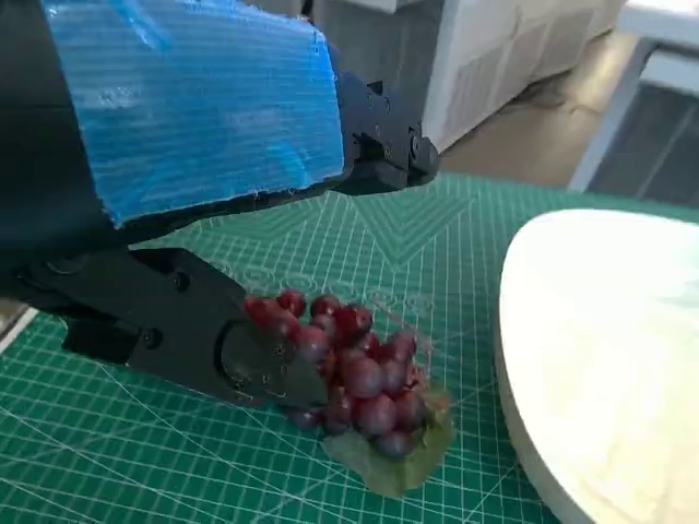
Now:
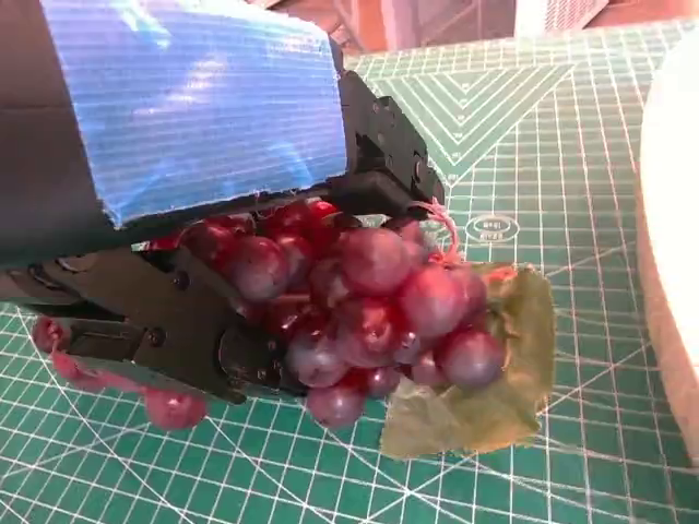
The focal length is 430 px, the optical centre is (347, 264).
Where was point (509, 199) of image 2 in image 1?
[429, 286]
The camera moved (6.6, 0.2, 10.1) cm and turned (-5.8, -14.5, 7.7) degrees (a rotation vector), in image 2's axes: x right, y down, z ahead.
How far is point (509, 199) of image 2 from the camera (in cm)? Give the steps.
In image 1: (429, 286)
Lens distortion: small
Corrected for the turn = (429, 286) rotated by (5.8, 14.5, -7.7) degrees = (550, 222)
Parallax in x = 550 − 509 = 41 px
Pixels from centre = 550 − 347 = 203 px
Depth = (focal length × move right − pixels from centre × move ahead) ÷ parallax = (430 × 6.6 − 203 × 10.1) ÷ 41 = (2838 − 2050.3) ÷ 41 = 787.7 ÷ 41 = 19.2 cm
